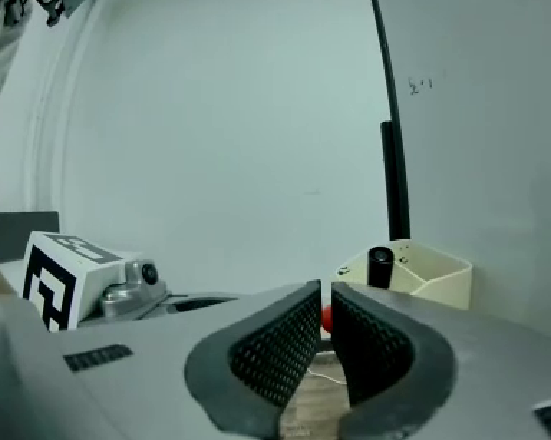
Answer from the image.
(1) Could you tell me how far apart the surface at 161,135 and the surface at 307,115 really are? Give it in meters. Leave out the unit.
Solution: 1.01
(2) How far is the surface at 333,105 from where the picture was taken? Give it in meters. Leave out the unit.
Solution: 1.24
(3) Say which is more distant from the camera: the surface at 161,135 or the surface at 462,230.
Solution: surface at 161,135
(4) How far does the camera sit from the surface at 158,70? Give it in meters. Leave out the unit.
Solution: 1.31
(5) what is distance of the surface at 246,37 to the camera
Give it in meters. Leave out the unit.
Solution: 1.24
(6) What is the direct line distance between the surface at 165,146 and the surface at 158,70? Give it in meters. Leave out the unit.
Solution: 0.61
